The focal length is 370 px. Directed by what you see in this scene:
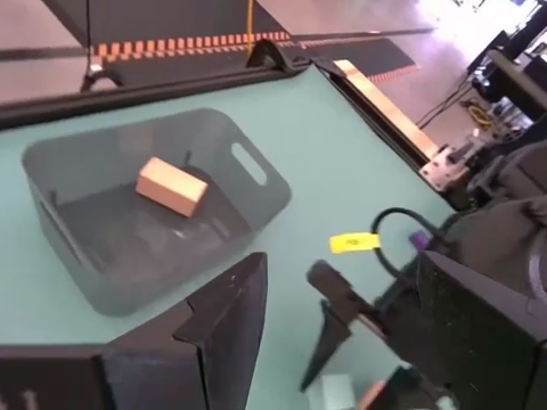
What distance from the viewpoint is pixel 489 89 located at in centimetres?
102.3

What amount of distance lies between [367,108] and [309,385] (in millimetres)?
547

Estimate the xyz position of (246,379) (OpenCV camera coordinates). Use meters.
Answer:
(-0.006, 0.040, 0.085)

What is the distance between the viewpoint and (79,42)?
5.926ft

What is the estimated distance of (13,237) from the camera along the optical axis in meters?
0.330

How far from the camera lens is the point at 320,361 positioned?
1.037 ft

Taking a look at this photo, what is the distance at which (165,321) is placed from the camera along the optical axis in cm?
6.7

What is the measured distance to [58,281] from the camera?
0.322 meters

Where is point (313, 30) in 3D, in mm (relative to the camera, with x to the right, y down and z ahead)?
(331, -1414, 2970)

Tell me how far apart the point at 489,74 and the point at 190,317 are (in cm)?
118.3

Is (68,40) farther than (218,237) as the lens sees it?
Yes

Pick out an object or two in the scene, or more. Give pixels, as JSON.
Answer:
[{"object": "yellow tag", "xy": [354, 242]}]

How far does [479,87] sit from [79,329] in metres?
1.166

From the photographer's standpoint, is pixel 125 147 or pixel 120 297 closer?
pixel 120 297

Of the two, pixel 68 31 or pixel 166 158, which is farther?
pixel 68 31

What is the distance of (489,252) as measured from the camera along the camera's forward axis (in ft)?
0.739

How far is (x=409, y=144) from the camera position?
695mm

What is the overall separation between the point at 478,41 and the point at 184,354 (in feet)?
17.584
